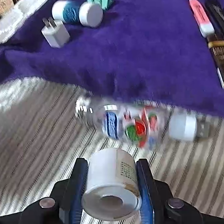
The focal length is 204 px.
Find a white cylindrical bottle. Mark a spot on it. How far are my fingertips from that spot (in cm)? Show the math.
Where the fingertips would meet: pixel (113, 169), depth ≈ 12.9 cm
White cylindrical bottle: pixel (112, 186), depth ≈ 8.7 cm
Ahead = object depth − fingertip depth = 8.7 − 12.9 = -4.2 cm
Right of the fingertips ≈ -0.1 cm
Down from the fingertips ≈ -0.4 cm
Total distance = √(ahead² + right² + down²) = √((-4.2)² + (-0.1)² + (-0.4)²) = 4.2 cm
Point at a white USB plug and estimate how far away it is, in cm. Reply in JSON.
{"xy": [187, 126], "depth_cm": 15.7}
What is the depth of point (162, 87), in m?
0.17
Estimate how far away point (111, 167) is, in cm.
9.7
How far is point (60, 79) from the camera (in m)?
0.23
